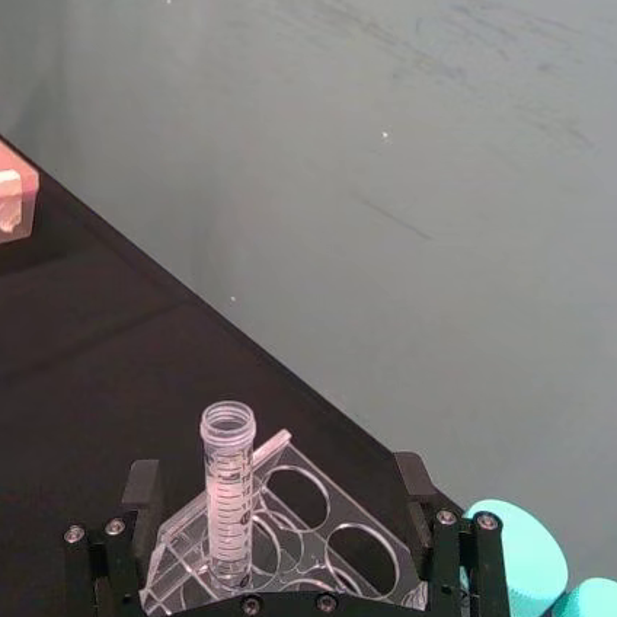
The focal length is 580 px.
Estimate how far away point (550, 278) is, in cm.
60.3
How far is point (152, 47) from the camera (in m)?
0.860
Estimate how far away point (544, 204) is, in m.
0.585
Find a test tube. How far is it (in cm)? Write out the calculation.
Location: (226, 480)
Opposite edges: (207, 495), (255, 495)
Size in pixels = 255 - 207 = 48 px
True size ≈ 1.7 cm
Depth = focal length × true size / size in pixels = 580 × 1.7 / 48 = 20.5 cm
